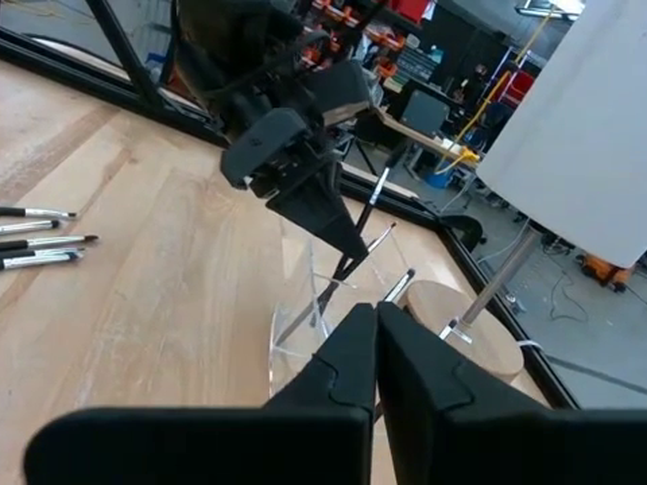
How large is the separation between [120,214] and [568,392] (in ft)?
1.609

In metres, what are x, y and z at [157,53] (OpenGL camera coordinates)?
(-0.917, 1.044, -2.406)

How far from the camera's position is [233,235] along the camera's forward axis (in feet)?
1.510

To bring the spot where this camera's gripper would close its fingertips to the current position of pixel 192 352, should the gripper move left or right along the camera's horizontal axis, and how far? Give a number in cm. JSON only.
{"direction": "left", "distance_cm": 10.4}

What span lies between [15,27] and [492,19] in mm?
4483

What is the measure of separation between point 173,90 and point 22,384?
62.7 centimetres

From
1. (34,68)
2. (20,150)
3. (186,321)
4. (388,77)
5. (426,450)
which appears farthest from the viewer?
(388,77)

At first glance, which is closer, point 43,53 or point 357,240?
point 357,240

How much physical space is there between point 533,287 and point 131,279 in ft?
11.632

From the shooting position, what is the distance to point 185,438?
0.114 ft

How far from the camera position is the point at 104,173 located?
448 mm

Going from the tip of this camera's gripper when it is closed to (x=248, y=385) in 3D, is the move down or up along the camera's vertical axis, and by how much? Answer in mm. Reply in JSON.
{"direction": "down", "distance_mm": 81}

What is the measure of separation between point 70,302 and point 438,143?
7.342 feet

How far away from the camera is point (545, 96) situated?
1.108 ft

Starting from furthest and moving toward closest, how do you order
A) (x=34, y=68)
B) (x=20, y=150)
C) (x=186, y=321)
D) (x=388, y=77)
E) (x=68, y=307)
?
(x=388, y=77), (x=34, y=68), (x=20, y=150), (x=186, y=321), (x=68, y=307)

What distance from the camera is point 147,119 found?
611mm

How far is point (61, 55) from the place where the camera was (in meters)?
0.612

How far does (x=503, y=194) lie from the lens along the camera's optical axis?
0.353 metres

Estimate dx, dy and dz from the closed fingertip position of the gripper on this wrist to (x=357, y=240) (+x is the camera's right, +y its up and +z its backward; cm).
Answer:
(1.3, 2.1, -21.2)

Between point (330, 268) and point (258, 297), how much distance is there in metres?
0.117

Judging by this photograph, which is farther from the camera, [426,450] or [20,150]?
[20,150]

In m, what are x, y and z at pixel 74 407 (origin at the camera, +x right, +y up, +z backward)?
(-0.136, -0.090, -0.237)

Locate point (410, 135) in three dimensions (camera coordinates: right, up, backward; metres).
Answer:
(0.450, 0.554, -2.251)

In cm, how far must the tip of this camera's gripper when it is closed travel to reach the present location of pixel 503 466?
6.8

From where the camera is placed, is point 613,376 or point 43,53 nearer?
point 43,53

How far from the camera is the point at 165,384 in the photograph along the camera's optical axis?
274mm

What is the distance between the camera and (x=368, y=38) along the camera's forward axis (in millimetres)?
2053
